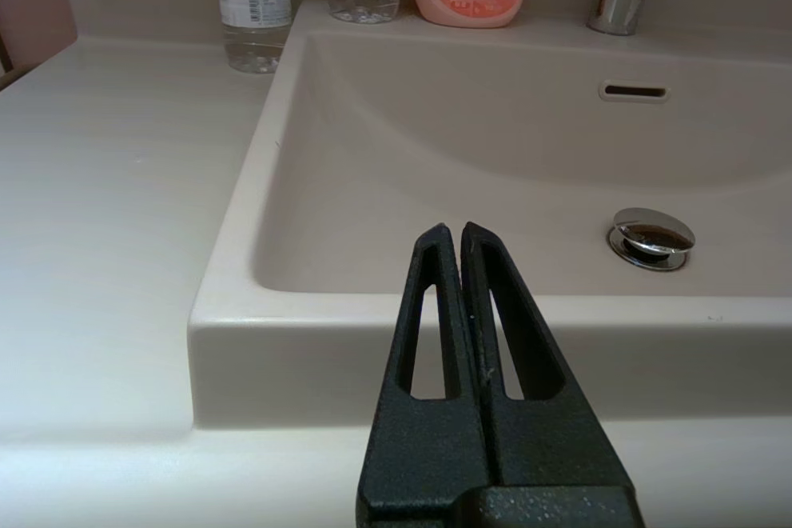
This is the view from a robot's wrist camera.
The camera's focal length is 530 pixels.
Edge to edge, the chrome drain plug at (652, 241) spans 2.3 in.
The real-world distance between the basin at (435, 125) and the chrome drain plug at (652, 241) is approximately 7.9 in.
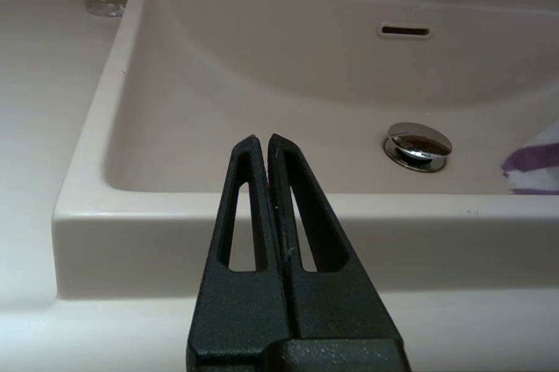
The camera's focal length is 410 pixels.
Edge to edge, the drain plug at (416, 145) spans 2.3 in.
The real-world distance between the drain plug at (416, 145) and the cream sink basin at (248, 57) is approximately 7.8 in.
